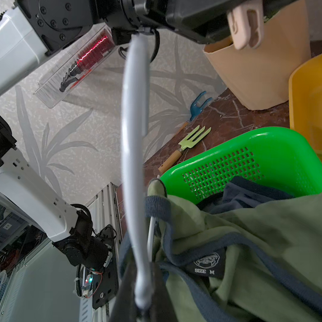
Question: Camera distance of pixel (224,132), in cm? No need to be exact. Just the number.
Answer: 55

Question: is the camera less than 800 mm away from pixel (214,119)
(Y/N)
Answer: Y

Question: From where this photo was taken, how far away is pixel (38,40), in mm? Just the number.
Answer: 209

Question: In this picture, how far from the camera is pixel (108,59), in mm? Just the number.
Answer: 610

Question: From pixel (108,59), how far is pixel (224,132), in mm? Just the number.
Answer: 408

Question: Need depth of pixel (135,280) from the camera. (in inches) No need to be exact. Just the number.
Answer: 3

